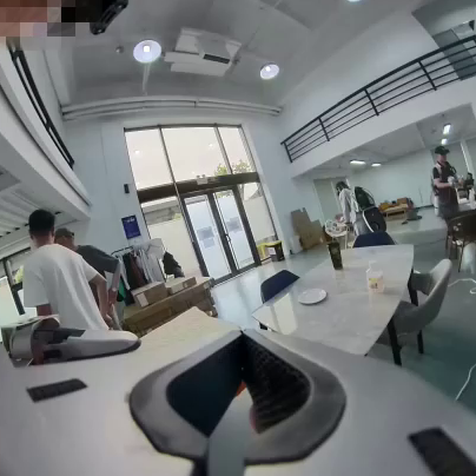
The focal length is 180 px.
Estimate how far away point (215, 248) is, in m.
4.37
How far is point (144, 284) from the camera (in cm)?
287.8
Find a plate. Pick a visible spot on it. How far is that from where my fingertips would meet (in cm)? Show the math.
Where the fingertips would meet: at (229, 330), depth ≈ 10.7 cm
Plate: at (311, 297), depth ≈ 88.4 cm
Ahead = object depth − fingertip depth = 88.4 − 10.7 = 77.7 cm
Right of the fingertips ≈ 38.1 cm
Down from the fingertips ≈ 21.7 cm
Total distance = √(ahead² + right² + down²) = √(77.7² + 38.1² + 21.7²) = 89.2 cm
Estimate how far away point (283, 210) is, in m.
4.91
